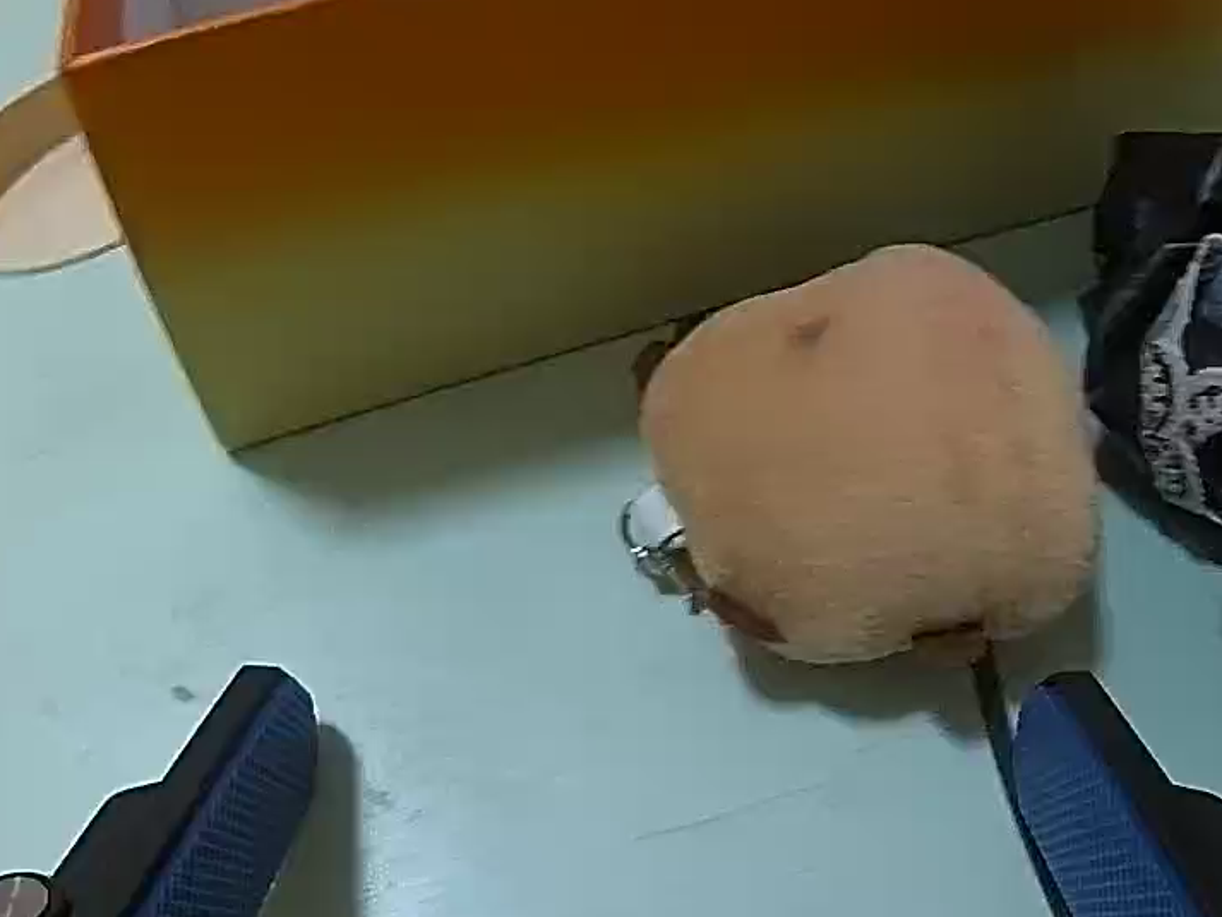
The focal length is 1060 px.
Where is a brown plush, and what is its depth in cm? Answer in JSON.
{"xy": [869, 453], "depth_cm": 11.3}
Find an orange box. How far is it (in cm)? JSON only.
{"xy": [479, 43], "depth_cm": 11.2}
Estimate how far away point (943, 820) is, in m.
0.11
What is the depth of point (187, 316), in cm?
12.5
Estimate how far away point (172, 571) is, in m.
0.14
